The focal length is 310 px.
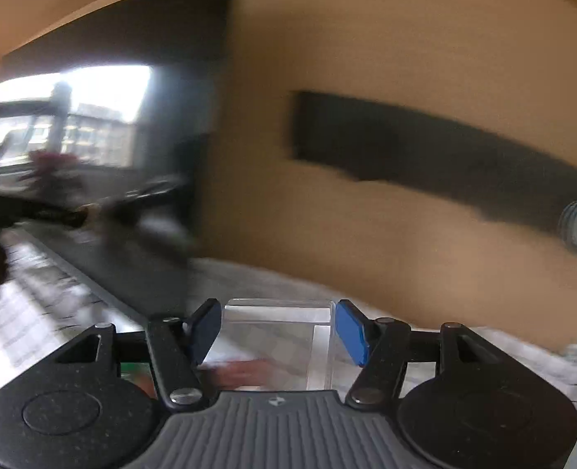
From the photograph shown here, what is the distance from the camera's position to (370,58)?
28.4 centimetres

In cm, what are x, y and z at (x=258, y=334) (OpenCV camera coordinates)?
(-3.6, 12.0, 35.5)

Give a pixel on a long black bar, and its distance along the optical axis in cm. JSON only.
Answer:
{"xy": [438, 161], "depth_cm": 28.0}

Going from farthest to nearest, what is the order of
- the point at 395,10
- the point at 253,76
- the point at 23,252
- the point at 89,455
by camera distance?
the point at 23,252 > the point at 253,76 > the point at 395,10 > the point at 89,455

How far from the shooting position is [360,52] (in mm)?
286

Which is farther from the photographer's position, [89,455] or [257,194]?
[257,194]

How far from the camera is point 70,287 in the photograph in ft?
1.316

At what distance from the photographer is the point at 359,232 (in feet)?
1.109

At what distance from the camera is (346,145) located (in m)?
0.312

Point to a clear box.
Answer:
(273, 347)

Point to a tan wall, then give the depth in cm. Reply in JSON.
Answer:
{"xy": [355, 223], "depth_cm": 33.7}

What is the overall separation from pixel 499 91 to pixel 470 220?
0.145 meters

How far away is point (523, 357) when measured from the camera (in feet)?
0.917

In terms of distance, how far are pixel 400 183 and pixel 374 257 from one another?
0.293 feet

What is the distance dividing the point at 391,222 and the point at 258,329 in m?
0.199

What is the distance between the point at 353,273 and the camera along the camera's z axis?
0.352 m

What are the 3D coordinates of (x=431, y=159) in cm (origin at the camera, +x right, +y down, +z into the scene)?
(14.5, -7.7, 28.2)

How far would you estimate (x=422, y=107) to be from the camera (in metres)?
0.276

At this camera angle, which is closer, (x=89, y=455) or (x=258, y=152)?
(x=89, y=455)
